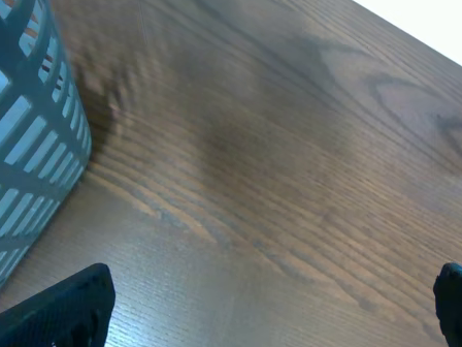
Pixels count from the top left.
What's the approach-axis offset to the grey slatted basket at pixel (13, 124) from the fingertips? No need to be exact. Something like 4 in.
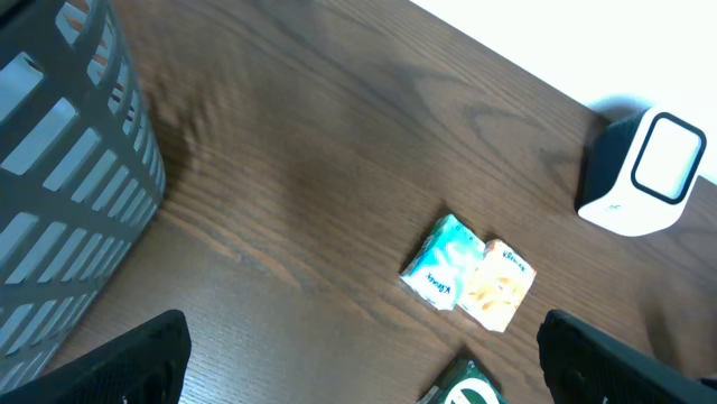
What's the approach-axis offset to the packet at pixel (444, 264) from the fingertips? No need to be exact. Something like 8 in.
